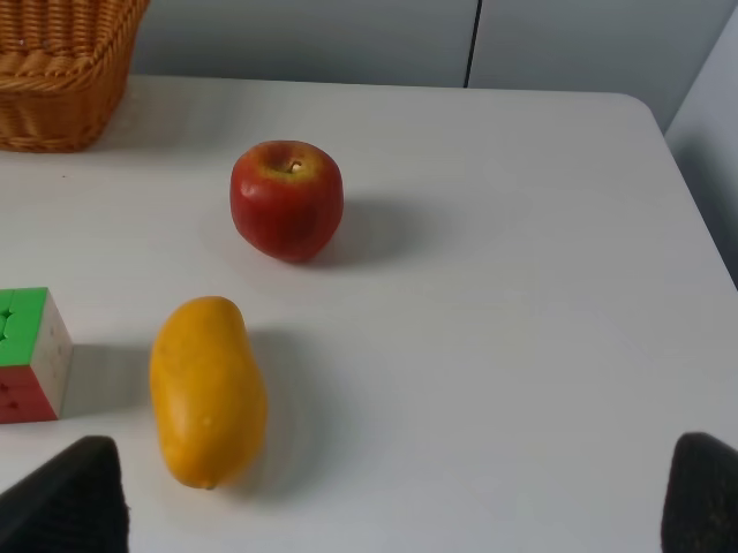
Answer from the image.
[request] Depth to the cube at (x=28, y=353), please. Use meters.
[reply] 0.367 meters
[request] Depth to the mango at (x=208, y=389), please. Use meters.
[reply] 0.355 meters
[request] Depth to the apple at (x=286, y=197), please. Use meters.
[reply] 0.449 meters
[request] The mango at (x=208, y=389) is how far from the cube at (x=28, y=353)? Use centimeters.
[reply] 9.7 centimeters
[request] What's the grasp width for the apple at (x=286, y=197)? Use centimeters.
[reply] 7.5 centimeters
